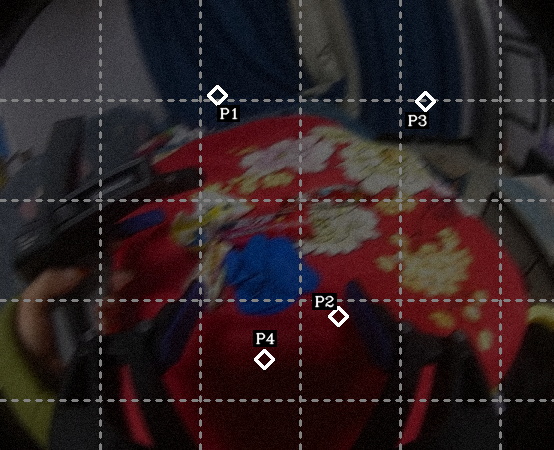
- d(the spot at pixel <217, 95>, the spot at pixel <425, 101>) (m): 1.7
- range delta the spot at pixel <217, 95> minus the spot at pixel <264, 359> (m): 1.2
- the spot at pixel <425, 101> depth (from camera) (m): 1.3
